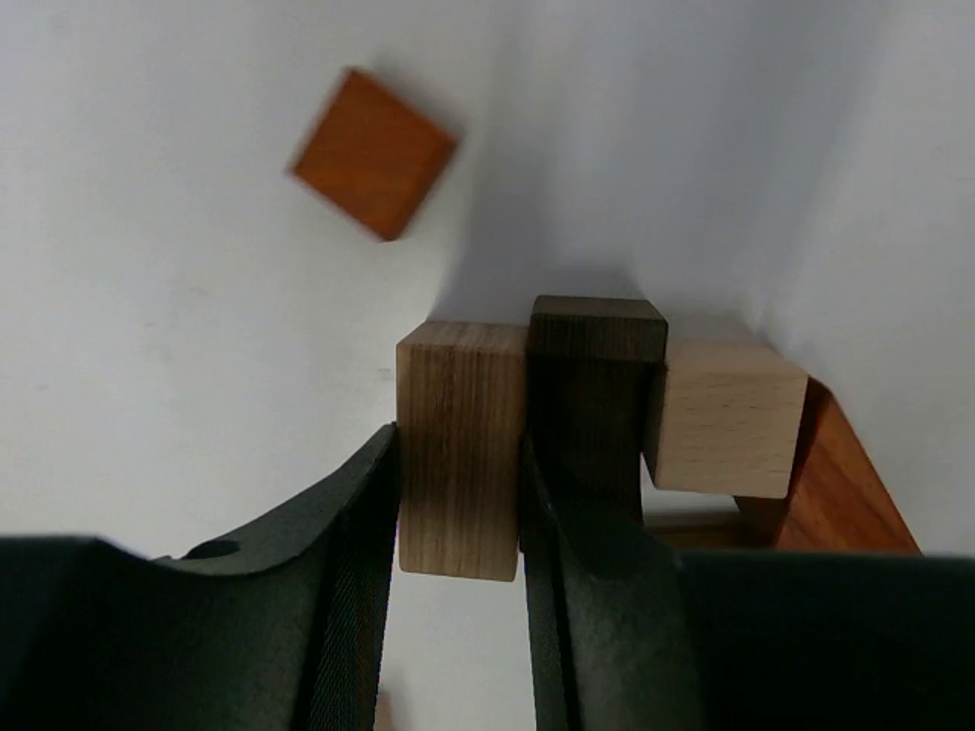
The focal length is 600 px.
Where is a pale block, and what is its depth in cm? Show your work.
Position in the image: (728, 419)
Edge pixels: (662, 408), (797, 433)
Apparent size = sqrt((797 - 662)**2 + (433 - 408)**2) = 137 px
Physical size ~ 2.9 cm
Depth = focal length * physical size / apparent size = 600 * 2.9 / 137 = 12.7 cm
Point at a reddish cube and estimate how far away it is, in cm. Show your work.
Position in the image: (374, 153)
Edge pixels: (318, 117), (430, 190)
Apparent size = sqrt((430 - 318)**2 + (190 - 117)**2) = 134 px
Physical size ~ 3.1 cm
Depth = focal length * physical size / apparent size = 600 * 3.1 / 134 = 13.9 cm
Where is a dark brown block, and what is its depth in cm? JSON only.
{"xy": [597, 358], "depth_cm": 13.4}
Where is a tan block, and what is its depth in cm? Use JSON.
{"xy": [457, 381], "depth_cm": 13.6}
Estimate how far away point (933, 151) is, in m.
0.14
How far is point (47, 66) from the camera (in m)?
0.16
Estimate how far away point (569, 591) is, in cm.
6.9
